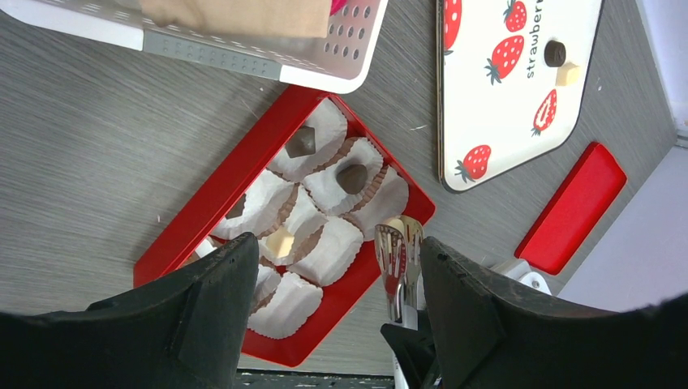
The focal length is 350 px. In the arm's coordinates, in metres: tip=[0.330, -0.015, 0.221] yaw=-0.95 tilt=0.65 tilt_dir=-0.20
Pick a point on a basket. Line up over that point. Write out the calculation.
Basket: pixel (337, 56)
Going straight down, the gripper lands at: (230, 129)
Error right in the image ≈ 0.079 m
Error up in the image ≈ 0.061 m
Image right, in the arm's axes = (cos(yaw), sin(yaw)) = (cos(-0.95), sin(-0.95)) = (0.582, -0.813)
Image up, in the arm's axes = (-sin(yaw), cos(yaw)) = (0.813, 0.582)
Move = error right * image right + error up * image up = 0.079 * (0.582, -0.813) + 0.061 * (0.813, 0.582) = (0.096, -0.029) m
Goal = tip + move = (0.330, -0.015) + (0.096, -0.029) = (0.426, -0.044) m
Distance to move = sqrt(0.096^2 + (-0.029)^2) = 0.100 m
Lined up before the move (within 0.02 m)? 0.100 >= 0.02, so no
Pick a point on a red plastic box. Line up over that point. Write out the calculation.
Red plastic box: pixel (208, 206)
Going straight down, the gripper lands at: (230, 129)
Error right in the image ≈ -0.033 m
Error up in the image ≈ -0.053 m
Image right, in the arm's axes = (cos(yaw), sin(yaw)) = (cos(-0.95), sin(-0.95)) = (0.582, -0.813)
Image up, in the arm's axes = (-sin(yaw), cos(yaw)) = (0.813, 0.582)
Move = error right * image right + error up * image up = -0.033 * (0.582, -0.813) + (-0.053) * (0.813, 0.582) = (-0.062, -0.004) m
Goal = tip + move = (0.330, -0.015) + (-0.062, -0.004) = (0.268, -0.019) m
Distance to move = sqrt((-0.062)^2 + (-0.004)^2) = 0.062 m
Lined up before the move (within 0.02 m)? 0.062 >= 0.02, so no
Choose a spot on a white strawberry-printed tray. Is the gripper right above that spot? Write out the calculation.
White strawberry-printed tray: pixel (509, 83)
Going straight down, the gripper lands at: (230, 129)
Error right in the image ≈ 0.349 m
Error up in the image ≈ 0.019 m
Image right, in the arm's axes = (cos(yaw), sin(yaw)) = (cos(-0.95), sin(-0.95)) = (0.582, -0.813)
Image up, in the arm's axes = (-sin(yaw), cos(yaw)) = (0.813, 0.582)
Move = error right * image right + error up * image up = 0.349 * (0.582, -0.813) + 0.019 * (0.813, 0.582) = (0.219, -0.273) m
Goal = tip + move = (0.330, -0.015) + (0.219, -0.273) = (0.549, -0.288) m
Distance to move = sqrt(0.219^2 + (-0.273)^2) = 0.350 m
Lined up (within 0.02 m)? 0.350 >= 0.02, so no
